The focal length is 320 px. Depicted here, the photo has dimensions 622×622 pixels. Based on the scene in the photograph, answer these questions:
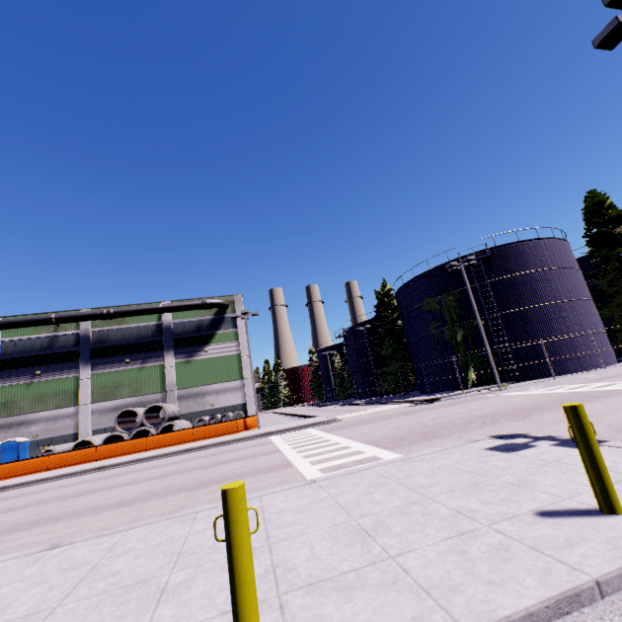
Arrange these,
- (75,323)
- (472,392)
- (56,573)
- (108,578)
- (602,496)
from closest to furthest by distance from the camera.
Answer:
(602,496), (108,578), (56,573), (472,392), (75,323)

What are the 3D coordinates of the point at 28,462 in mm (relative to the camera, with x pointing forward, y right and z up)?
(22008, -19666, -10581)

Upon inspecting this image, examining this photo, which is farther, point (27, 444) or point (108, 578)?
point (27, 444)

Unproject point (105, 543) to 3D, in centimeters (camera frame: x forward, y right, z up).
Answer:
(554, -361, -409)

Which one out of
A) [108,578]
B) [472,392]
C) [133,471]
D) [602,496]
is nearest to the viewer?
[602,496]

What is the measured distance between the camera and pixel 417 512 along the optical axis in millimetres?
4444

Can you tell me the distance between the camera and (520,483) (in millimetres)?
4817

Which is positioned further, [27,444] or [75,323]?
[75,323]

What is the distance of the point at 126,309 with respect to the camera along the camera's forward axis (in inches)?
1316

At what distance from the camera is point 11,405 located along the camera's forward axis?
30423 millimetres

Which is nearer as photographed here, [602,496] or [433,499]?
[602,496]

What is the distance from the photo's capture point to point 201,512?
6.27 metres

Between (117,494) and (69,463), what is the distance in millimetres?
16012

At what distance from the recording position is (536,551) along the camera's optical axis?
3070 millimetres

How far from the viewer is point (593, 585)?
8.37ft

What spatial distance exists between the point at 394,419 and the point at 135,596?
16.4 metres

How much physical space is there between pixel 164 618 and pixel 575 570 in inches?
151

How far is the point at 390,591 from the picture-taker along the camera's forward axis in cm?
287

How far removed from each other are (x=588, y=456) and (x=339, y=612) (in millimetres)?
3248

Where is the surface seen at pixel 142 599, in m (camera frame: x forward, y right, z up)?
(3.51, -1.88, -3.23)

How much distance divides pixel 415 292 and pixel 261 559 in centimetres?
3272

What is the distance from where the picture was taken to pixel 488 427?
36.0 feet

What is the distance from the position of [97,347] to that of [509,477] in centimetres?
3822
